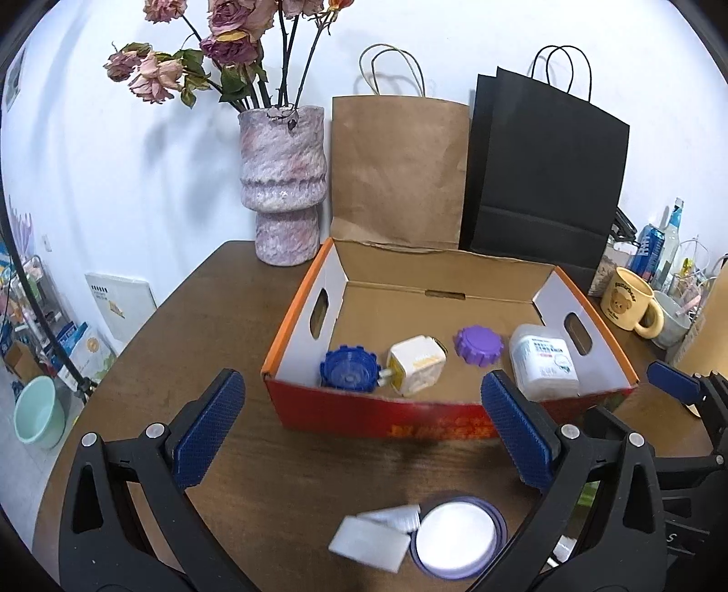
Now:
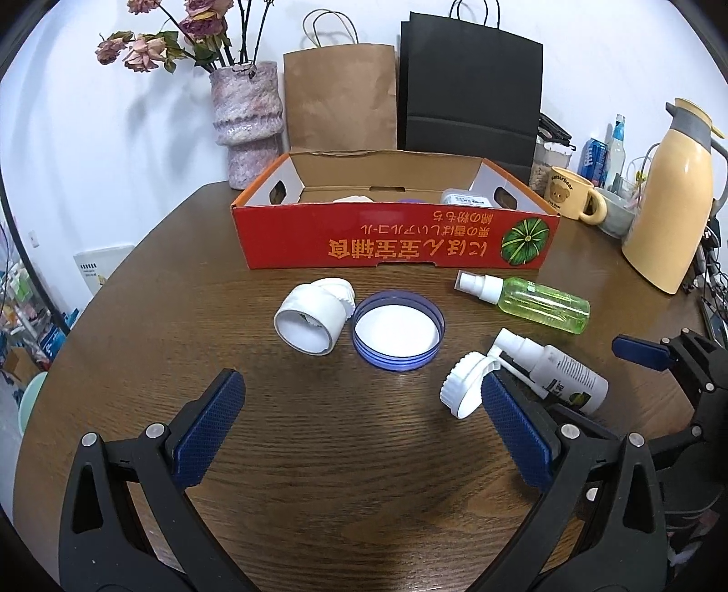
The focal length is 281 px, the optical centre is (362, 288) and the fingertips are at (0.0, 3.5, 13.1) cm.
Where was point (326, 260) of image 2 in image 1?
[374, 436]
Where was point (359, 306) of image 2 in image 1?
[418, 506]
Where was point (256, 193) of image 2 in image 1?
[294, 331]
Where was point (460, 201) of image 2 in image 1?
[540, 353]
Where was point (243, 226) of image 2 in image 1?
[276, 395]
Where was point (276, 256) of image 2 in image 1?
[314, 424]
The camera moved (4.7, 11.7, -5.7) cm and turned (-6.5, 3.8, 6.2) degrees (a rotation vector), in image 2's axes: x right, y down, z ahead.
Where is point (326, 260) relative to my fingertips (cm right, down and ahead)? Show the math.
Same point in image 1: (374, 436)
Lens distortion: too large to triangulate
Depth by eye ~ 26.5 cm
Right of the camera = (x - centre x) * depth / focal length = (326 - 362) * 26.5 / 281 = -3.4 cm
Down from the camera = (y - centre y) * depth / focal length = (260 - 288) * 26.5 / 281 = -2.6 cm
From the fingertips = (right, down, depth) - fingertips = (-3.4, -2.6, 26.5) - (0.0, 3.5, 13.1) = (-3.4, -6.1, 13.4) cm
Between the fingers? no
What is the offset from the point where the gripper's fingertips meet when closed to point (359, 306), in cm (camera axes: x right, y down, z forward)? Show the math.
Same point in image 1: (418, 506)
Lens distortion: too large to triangulate
Depth by eye ~ 21.1 cm
Right of the camera = (x - centre x) * depth / focal length = (359 - 362) * 21.1 / 281 = -0.2 cm
Down from the camera = (y - centre y) * depth / focal length = (306 - 288) * 21.1 / 281 = 1.4 cm
From the fingertips = (right, down, depth) - fingertips = (-0.2, 1.4, 21.1) - (0.0, 3.5, 13.1) = (-0.2, -2.1, 8.0) cm
Between the fingers? no
